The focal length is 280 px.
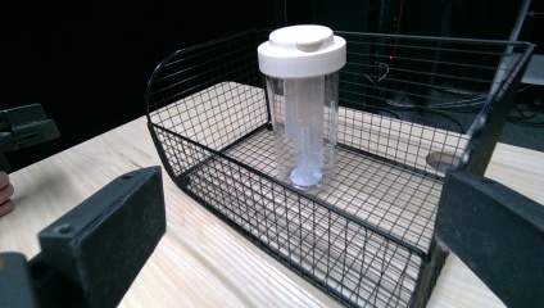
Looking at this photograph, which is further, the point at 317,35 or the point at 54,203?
the point at 54,203

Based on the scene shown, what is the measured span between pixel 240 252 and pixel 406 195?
19.9 cm

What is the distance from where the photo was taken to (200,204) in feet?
1.147

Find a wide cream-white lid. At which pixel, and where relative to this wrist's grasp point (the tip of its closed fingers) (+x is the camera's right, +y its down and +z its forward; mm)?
(302, 48), offset (17, -97, 125)

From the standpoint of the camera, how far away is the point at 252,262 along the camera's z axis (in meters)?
0.276

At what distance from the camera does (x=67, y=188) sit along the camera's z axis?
412 millimetres

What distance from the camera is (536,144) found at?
1.459 m

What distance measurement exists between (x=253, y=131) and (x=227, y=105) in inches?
6.31

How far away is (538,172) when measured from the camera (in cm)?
34.1

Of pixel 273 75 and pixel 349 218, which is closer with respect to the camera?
pixel 349 218

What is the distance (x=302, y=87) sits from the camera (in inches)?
10.02

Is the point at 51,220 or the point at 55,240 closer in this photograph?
the point at 55,240

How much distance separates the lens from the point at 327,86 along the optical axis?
0.860 feet

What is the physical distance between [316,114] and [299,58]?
0.195 feet

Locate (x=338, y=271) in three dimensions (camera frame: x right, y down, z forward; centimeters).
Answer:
(6.1, 10.8, 25.5)

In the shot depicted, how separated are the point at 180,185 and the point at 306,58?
23.8 cm

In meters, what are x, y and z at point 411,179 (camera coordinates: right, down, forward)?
(0.174, 0.032, 0.347)

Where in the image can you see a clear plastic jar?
(302,128)

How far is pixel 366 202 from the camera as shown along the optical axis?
32.1 centimetres
